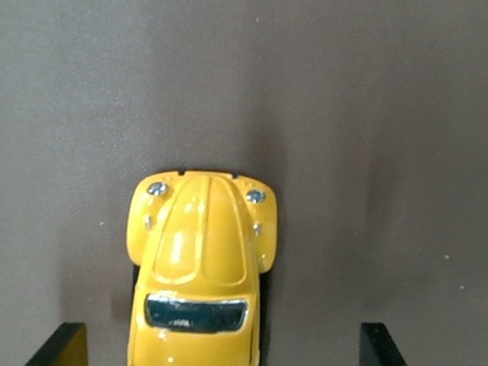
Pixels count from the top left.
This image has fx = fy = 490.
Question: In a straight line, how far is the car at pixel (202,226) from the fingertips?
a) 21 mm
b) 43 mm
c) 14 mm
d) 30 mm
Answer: b)

